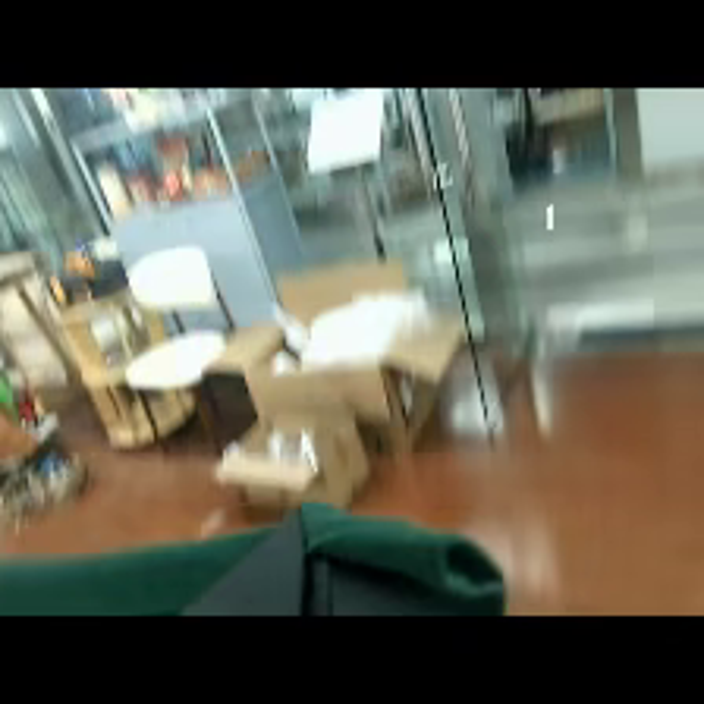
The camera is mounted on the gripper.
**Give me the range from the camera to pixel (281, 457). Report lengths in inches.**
about 96.1 inches

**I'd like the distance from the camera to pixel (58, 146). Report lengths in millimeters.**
about 3546 millimeters

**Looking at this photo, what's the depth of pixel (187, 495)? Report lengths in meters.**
about 2.822 meters

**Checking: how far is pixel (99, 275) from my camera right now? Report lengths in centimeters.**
about 335.9 centimeters

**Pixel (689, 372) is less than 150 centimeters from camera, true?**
no

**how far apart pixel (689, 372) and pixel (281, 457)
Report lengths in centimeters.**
about 147.1 centimeters

